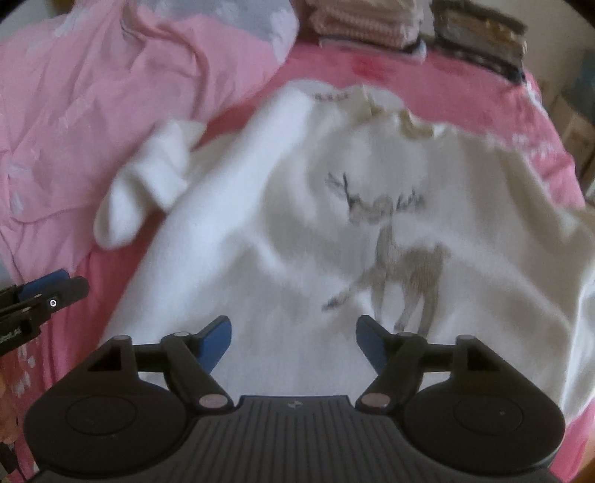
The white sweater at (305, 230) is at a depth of 10 in.
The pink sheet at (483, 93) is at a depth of 16 in.
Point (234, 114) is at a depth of 15 in.
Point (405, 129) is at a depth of 13 in.
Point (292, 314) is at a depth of 9 in.
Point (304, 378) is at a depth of 8 in.
